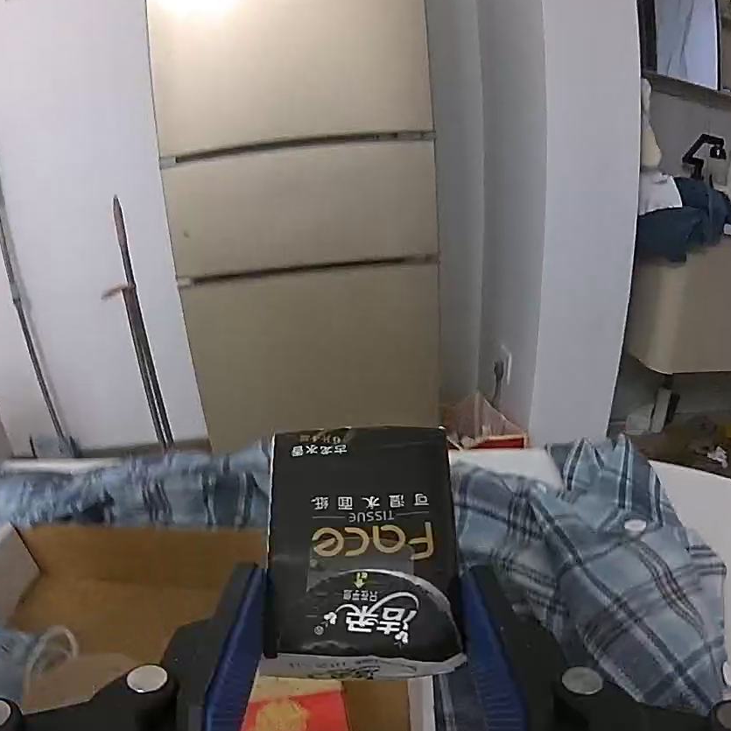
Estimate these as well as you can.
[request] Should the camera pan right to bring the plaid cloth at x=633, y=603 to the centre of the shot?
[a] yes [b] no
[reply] [a] yes
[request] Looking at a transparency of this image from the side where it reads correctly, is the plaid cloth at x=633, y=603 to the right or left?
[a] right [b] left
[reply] [a] right
